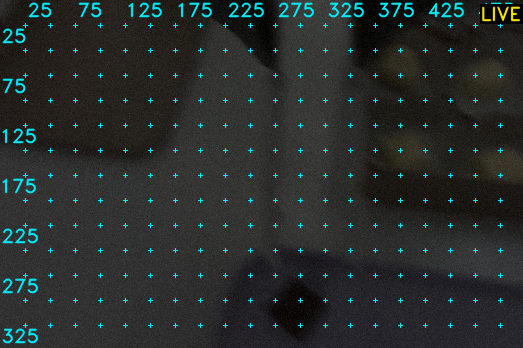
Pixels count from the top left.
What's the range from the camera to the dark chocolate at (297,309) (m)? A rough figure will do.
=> 0.24 metres
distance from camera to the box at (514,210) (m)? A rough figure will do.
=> 0.25 metres
